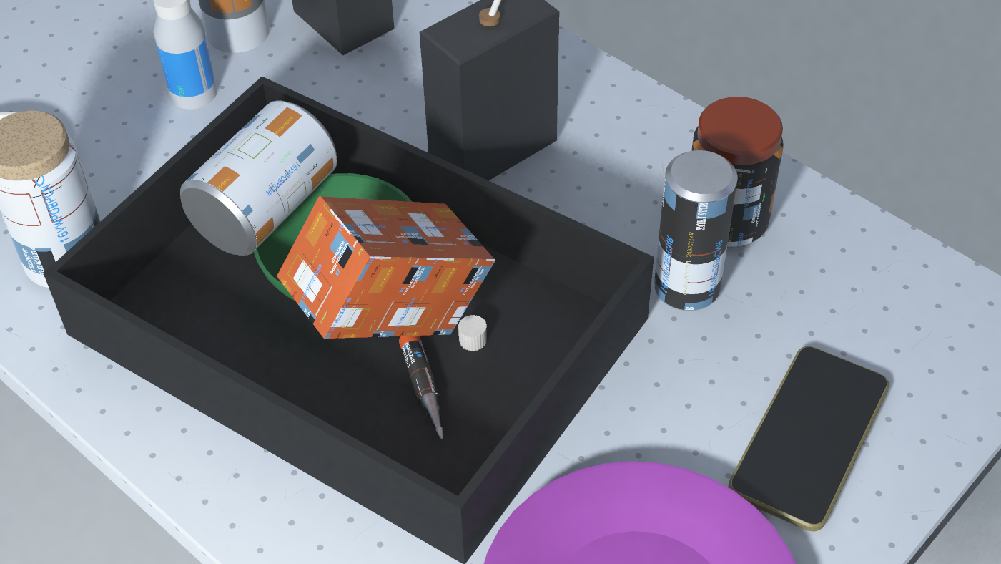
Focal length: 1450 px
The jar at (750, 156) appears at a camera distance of 111.6cm.
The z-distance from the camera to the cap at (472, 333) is 111.9cm.
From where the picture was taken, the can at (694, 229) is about 107.7cm away.
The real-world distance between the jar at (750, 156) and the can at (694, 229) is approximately 8.4cm.
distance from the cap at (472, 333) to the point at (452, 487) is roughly 12.9cm
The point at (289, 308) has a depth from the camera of 116.0cm.
